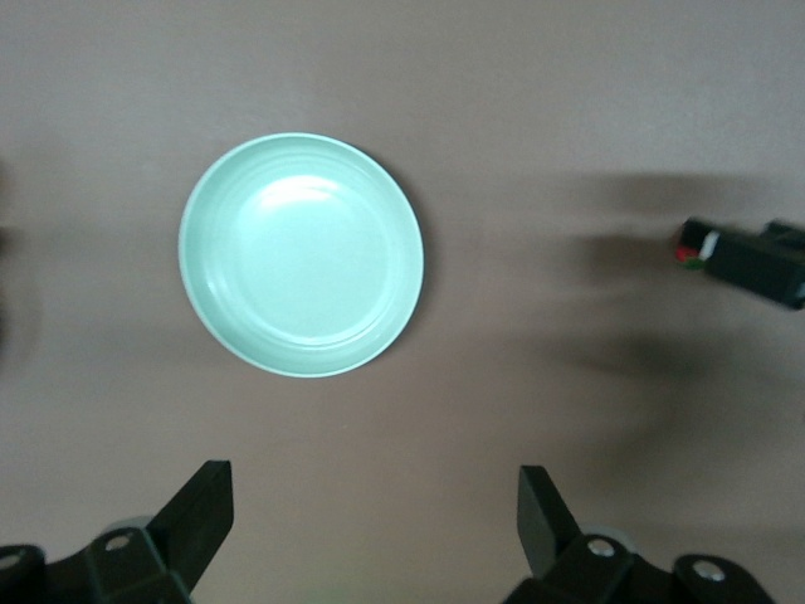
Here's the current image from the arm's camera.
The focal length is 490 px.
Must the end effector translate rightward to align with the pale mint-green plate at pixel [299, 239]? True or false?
False
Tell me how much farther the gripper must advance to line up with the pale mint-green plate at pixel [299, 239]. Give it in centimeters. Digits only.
25.5
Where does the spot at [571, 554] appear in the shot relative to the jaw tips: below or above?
Below
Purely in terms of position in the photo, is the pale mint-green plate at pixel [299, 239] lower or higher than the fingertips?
Higher
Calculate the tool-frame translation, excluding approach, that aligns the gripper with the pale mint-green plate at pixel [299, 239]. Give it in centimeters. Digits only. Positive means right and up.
-8.0, 9.7
